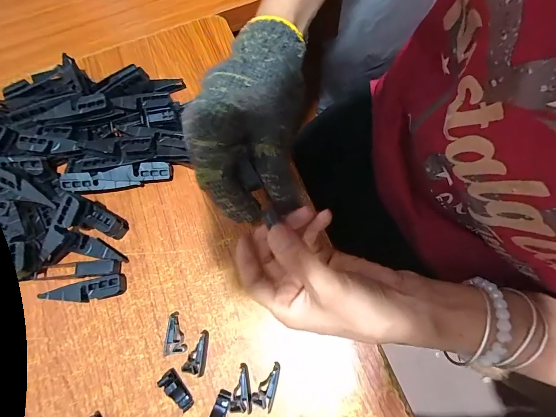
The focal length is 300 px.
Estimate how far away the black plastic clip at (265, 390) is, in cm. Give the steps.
Opposite edges: (275, 361), (263, 409)
Actual size ~ 3.6 cm
Size in pixels = sqrt((275 - 263)**2 + (409 - 361)**2) = 49 px
Depth = focal length * actual size / size in pixels = 300 * 3.6 / 49 = 22.0 cm
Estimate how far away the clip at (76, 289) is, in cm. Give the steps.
Opposite edges: (38, 298), (126, 279)
Actual size ~ 7.4 cm
Size in pixels = sqrt((126 - 38)**2 + (298 - 279)**2) = 90 px
Depth = focal length * actual size / size in pixels = 300 * 7.4 / 90 = 24.7 cm
